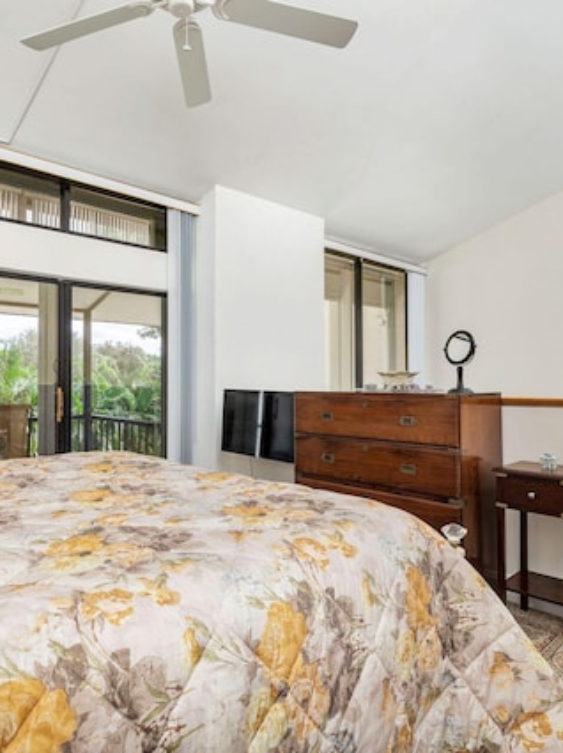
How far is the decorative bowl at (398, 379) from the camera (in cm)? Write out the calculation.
Edge pixels: (379, 375), (418, 374)
Physical size ≈ 22.1 cm
Size in pixels = sqrt((418 - 379)^2 + (375 - 374)^2) = 39 px
Focal length ≈ 550 px
Depth = focal length * physical size / size in pixels = 550 * 22.1 / 39 = 311.7 cm
